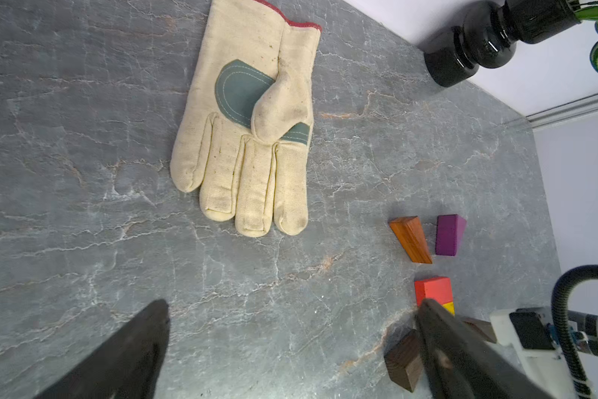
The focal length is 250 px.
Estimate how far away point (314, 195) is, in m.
0.293
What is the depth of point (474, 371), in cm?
6.7
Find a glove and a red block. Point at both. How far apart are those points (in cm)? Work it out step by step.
Glove: pixel (241, 148), depth ≈ 24.7 cm
Red block: pixel (433, 288), depth ≈ 33.9 cm
Offset in the image plane ≈ 29.4 cm
Depth offset = 33.9 - 24.7 = 9.2 cm
Total distance = √(offset in the image plane² + depth offset²) = √(29.4² + 9.2²) = 30.8 cm
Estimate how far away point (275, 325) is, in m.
0.241
